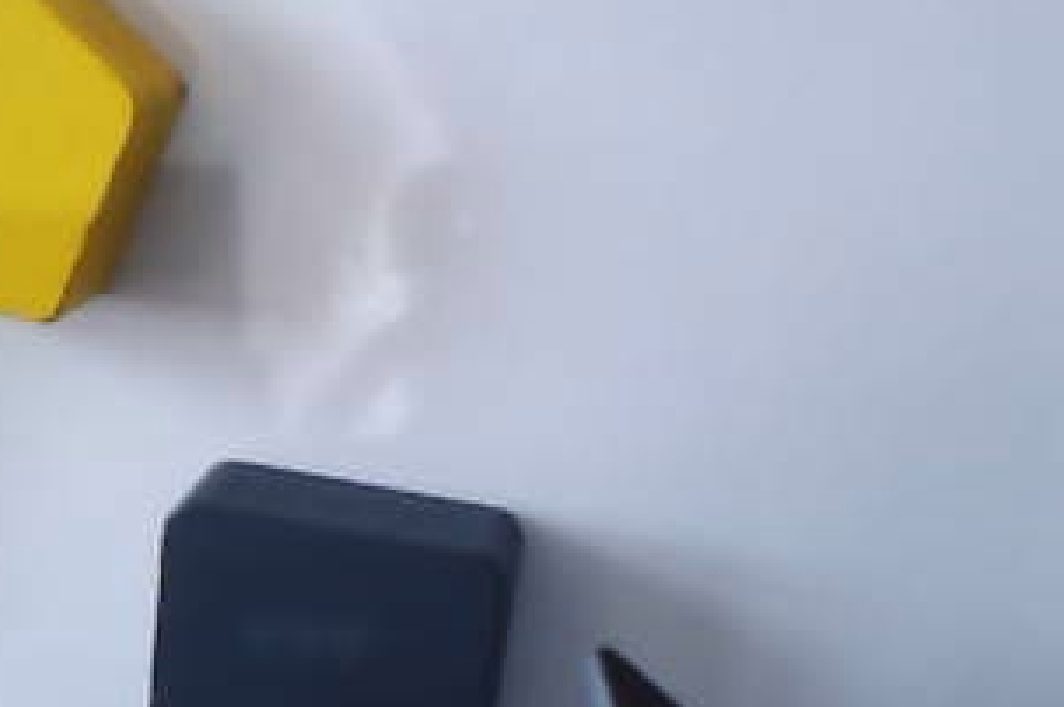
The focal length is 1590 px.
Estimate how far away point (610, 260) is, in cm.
14.2
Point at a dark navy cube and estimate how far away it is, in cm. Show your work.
Position in the image: (334, 610)
Edge pixels: (158, 628), (496, 690)
Span in pixels = √((496 − 158)² + (690 − 628)²) = 344 px
Actual span ≈ 3.1 cm
Depth = focal length × actual span ÷ span in pixels = 1590 × 3.1 ÷ 344 = 14.3 cm
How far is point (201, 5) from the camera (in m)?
0.142
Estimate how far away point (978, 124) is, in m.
0.132
